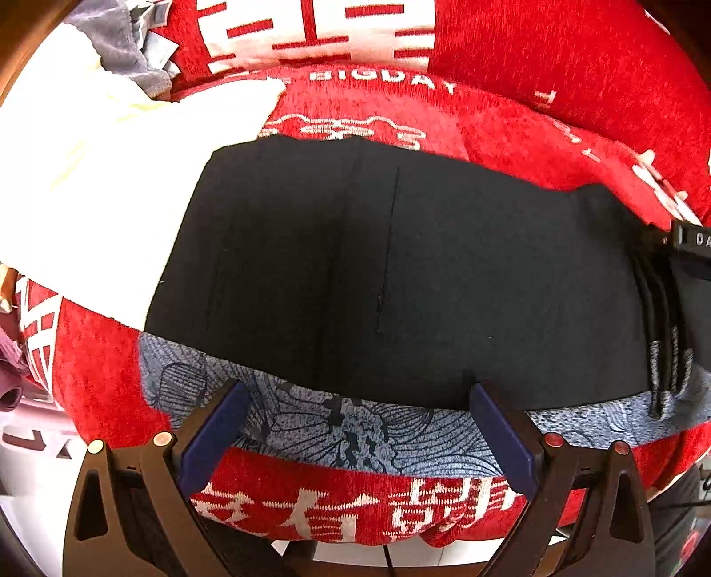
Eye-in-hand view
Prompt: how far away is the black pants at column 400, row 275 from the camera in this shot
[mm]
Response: approximately 125mm

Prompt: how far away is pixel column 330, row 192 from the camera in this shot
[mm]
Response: approximately 134mm

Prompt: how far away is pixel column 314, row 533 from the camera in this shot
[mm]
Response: approximately 123mm

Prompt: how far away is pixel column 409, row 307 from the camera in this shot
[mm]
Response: approximately 121mm

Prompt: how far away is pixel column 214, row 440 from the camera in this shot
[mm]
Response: approximately 76mm

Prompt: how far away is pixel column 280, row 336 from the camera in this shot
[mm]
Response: approximately 113mm

